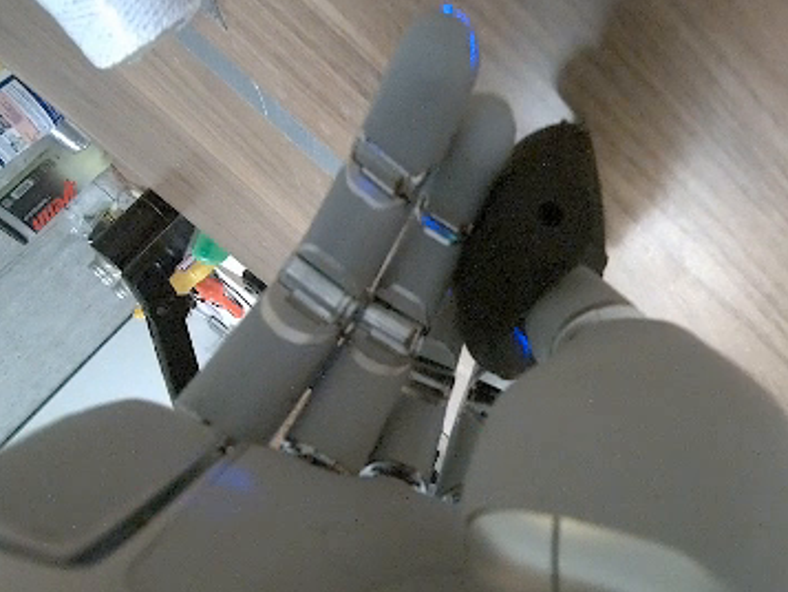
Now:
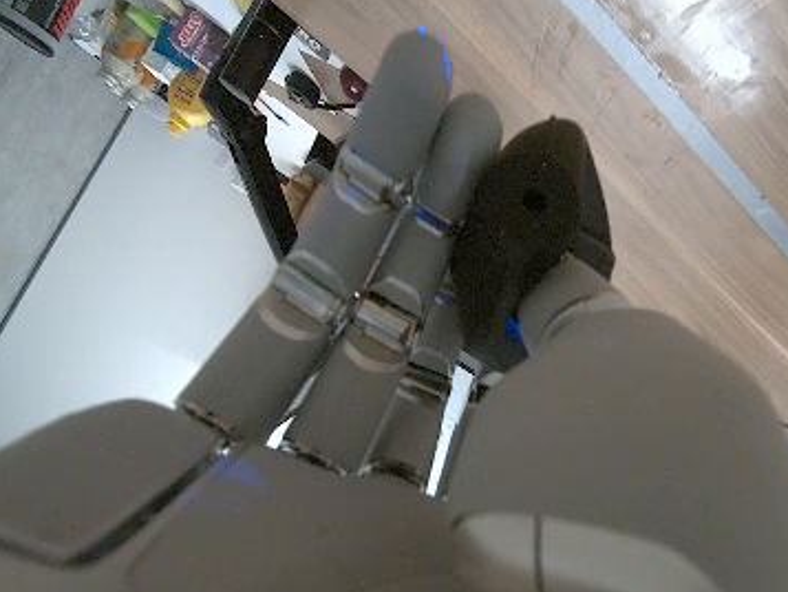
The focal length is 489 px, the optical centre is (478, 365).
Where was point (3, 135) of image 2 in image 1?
out of view
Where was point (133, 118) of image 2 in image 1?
hidden
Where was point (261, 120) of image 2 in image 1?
[184, 302]
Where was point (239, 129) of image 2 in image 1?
[156, 304]
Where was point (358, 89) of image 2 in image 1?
hidden
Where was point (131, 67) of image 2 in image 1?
hidden
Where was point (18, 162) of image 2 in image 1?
[9, 340]
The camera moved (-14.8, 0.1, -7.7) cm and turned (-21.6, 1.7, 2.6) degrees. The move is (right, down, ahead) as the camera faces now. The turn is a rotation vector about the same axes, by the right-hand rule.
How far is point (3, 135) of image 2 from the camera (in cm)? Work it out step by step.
Same point in image 1: out of view, so can't triangulate
Depth ≈ 120.1 cm
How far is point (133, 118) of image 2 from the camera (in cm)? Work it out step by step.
Same point in image 1: hidden, so can't triangulate
Depth ≈ 181.0 cm
